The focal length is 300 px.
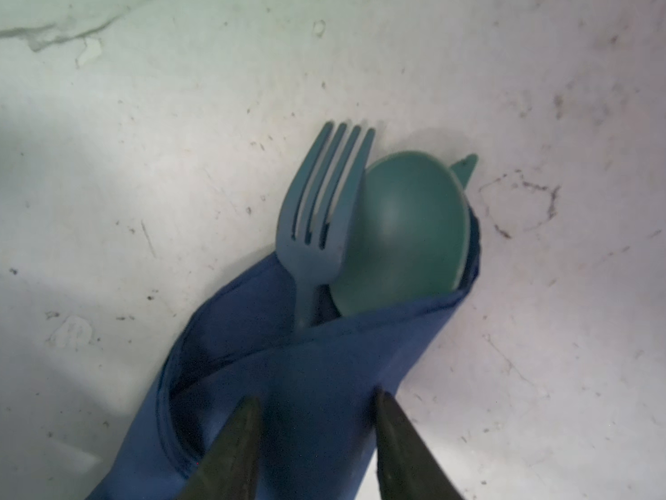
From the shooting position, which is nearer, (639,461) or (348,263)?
(348,263)

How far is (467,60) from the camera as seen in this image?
0.315 feet

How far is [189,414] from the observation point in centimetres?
9.4

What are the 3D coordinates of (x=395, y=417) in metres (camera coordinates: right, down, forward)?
(0.016, 0.041, 0.083)

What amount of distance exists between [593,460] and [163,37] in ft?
0.67

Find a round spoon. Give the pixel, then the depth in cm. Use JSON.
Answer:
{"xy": [405, 227], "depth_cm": 9.0}

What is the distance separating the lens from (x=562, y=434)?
0.384 ft

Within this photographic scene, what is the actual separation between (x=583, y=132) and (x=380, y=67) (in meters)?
0.07

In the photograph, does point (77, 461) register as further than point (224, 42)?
Yes

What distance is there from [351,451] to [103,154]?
12.0 cm

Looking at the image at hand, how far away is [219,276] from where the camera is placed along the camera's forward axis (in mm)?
105

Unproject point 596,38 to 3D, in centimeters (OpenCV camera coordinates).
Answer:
(8.1, -6.1, 9.6)

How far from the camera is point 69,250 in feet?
0.34

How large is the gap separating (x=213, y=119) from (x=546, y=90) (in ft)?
0.35

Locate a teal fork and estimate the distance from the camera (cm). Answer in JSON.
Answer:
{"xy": [324, 206], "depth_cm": 9.0}

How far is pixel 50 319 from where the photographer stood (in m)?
0.11

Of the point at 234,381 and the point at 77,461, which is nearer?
the point at 234,381

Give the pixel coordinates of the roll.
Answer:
[308, 362]

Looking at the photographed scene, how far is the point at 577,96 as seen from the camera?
0.324 ft

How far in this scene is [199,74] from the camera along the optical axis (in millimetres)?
95
